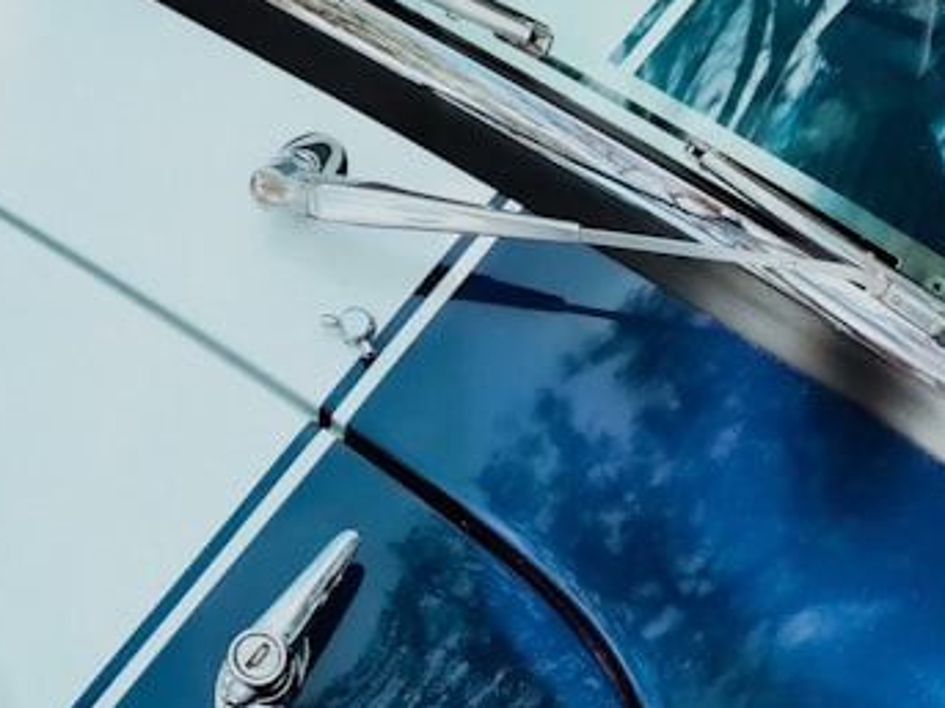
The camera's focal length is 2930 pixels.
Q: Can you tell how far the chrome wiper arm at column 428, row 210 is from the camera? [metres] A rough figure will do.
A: Roughly 1.06 metres.
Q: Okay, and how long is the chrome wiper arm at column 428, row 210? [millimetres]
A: My estimate is 235 millimetres.
